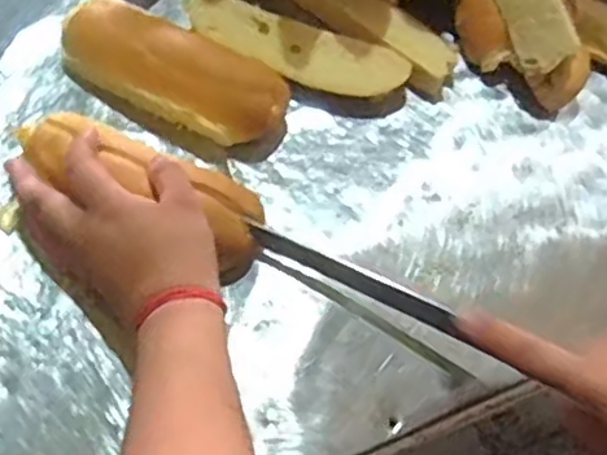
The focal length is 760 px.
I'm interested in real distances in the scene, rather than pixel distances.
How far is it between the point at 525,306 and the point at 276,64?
223mm

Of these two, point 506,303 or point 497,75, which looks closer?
point 506,303

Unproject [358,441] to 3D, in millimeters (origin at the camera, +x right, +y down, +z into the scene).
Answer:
(30, 116, 433)

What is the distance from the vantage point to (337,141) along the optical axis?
506 mm

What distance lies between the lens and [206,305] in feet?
1.25

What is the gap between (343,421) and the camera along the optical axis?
435 millimetres

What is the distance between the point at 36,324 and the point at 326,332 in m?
0.17

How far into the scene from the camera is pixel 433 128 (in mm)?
515

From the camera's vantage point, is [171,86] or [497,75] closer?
[171,86]

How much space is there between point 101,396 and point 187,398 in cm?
11.9

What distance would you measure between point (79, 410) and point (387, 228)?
0.682 ft

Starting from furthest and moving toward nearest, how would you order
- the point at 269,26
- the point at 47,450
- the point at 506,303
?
the point at 269,26
the point at 506,303
the point at 47,450

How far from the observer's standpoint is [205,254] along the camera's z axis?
1.351 ft

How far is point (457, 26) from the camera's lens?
53.6 cm

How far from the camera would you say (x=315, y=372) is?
44.2cm

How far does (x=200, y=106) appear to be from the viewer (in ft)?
1.55

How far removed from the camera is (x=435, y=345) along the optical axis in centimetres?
45.4

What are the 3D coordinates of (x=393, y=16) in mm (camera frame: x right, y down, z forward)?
(64, -149, 529)

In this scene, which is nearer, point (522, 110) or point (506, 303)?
point (506, 303)

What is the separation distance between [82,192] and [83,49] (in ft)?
0.38

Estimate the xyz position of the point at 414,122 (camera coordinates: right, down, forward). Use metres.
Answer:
(0.075, -0.071, 0.514)

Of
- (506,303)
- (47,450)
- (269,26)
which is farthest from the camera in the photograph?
(269,26)
